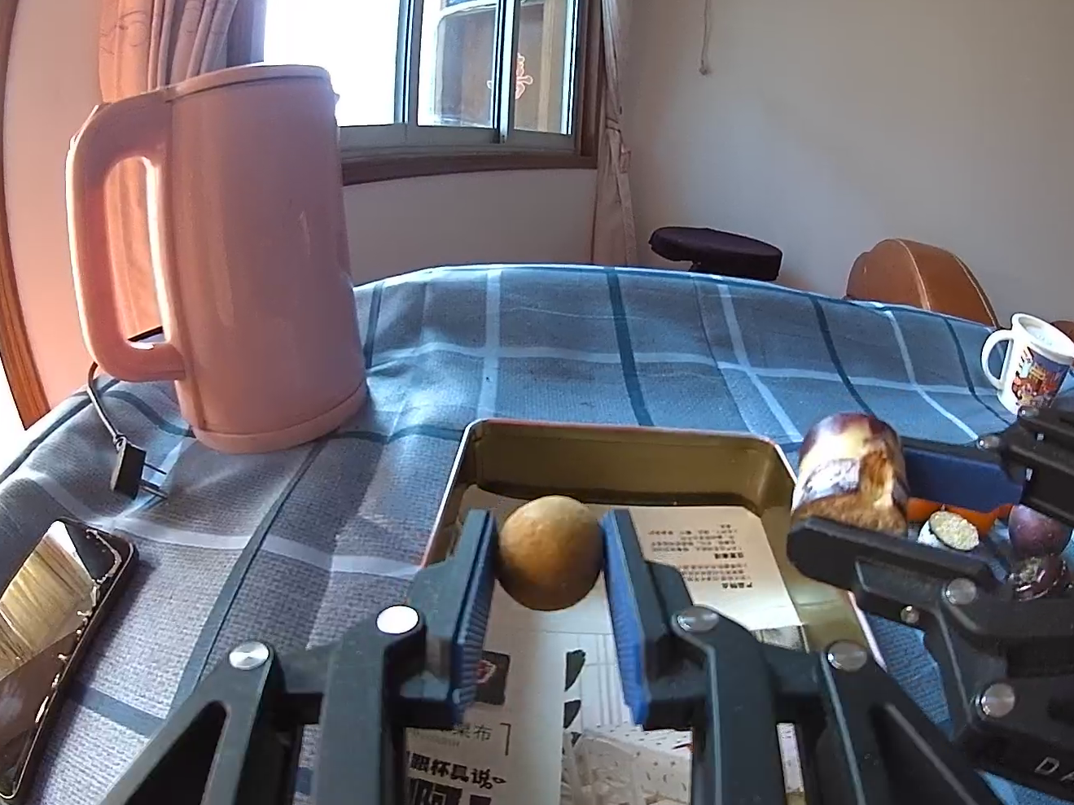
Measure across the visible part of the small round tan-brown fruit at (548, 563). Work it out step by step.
Physical span ≈ 2.8 cm
Edge pixels: (545, 611), (554, 494)
Span in pixels = √((554 − 545)² + (611 − 494)²) = 117 px
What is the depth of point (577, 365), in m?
0.374
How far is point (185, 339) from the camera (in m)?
0.235
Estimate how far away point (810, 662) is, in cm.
6.7
